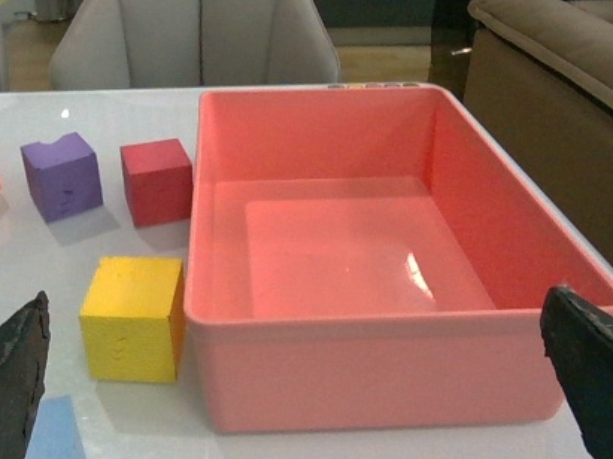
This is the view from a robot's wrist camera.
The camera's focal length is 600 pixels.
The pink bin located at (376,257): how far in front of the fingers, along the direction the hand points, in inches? 13.5 inches
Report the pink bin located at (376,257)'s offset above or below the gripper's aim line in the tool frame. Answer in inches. 10.2 inches down
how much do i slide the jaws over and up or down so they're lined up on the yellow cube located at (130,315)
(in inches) 2.7 inches left; 7.8 inches down
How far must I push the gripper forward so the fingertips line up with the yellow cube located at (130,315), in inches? 8.2 inches
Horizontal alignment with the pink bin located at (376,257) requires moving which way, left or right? Right
